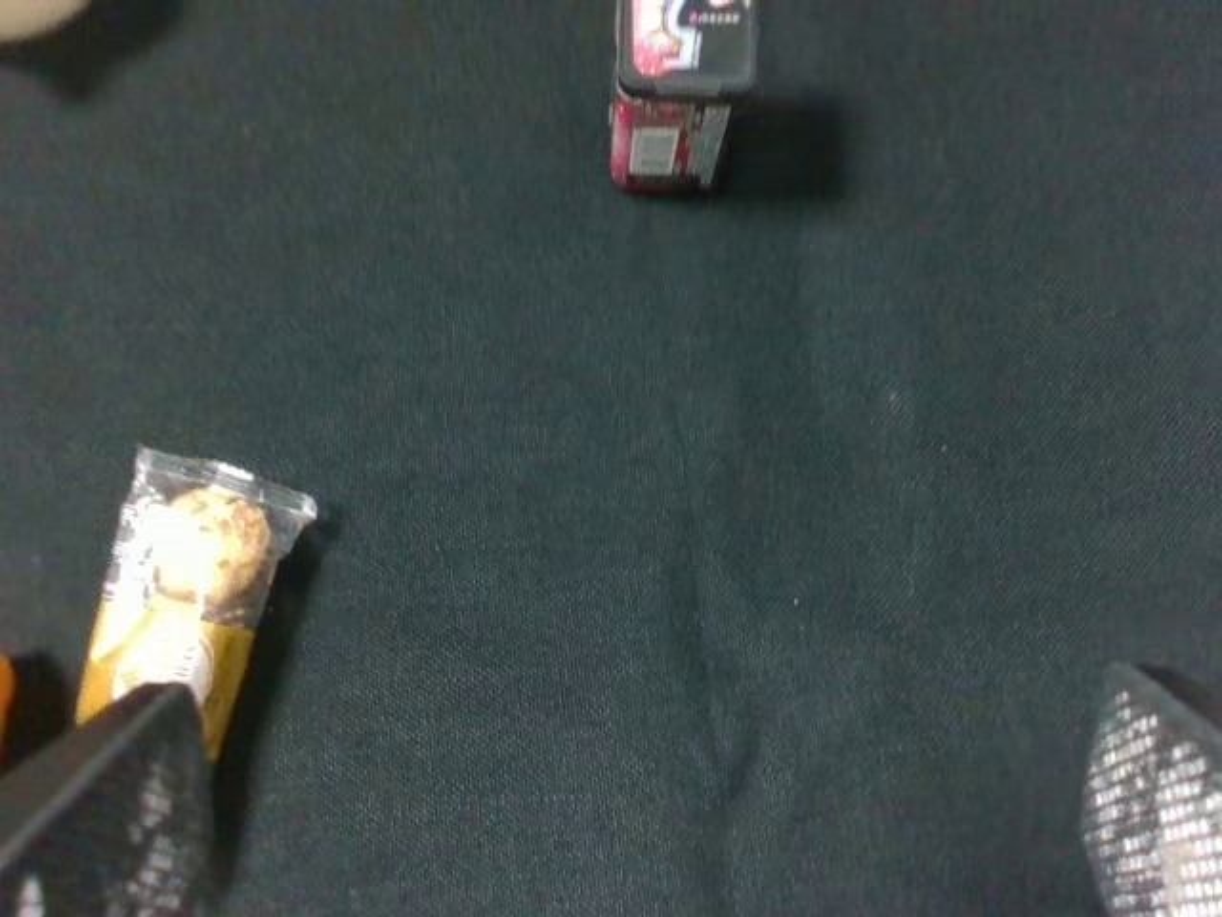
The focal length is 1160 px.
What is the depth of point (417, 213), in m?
0.415
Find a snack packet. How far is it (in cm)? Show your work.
Location: (205, 530)
Opposite edges: (105, 579), (256, 622)
Size in pixels = sqrt((256 - 105)^2 + (622 - 579)^2) = 157 px
True size: about 4.7 cm
Depth = focal length * true size / size in pixels = 1160 * 4.7 / 157 = 34.7 cm
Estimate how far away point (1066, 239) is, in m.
0.427
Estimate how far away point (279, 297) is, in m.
0.406
